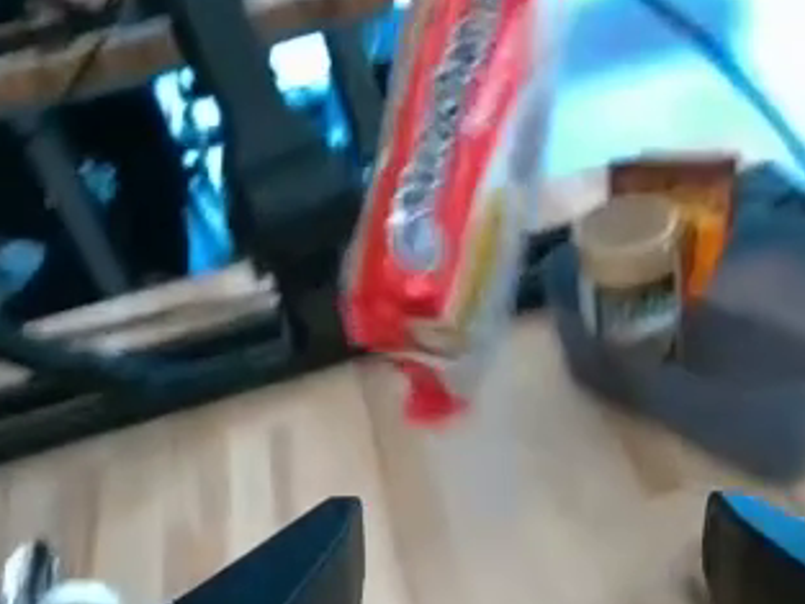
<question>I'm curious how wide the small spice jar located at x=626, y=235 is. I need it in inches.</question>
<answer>roughly 2.2in</answer>
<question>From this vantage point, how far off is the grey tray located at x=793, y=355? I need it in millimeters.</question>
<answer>I'd estimate 505mm.</answer>
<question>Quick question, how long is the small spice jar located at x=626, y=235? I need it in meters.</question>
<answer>0.092m.</answer>
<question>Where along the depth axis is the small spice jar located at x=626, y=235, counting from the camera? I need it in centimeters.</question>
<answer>Roughly 49.2cm.</answer>
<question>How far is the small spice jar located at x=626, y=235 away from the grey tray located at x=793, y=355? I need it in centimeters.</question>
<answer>Around 12.6cm, point to point.</answer>
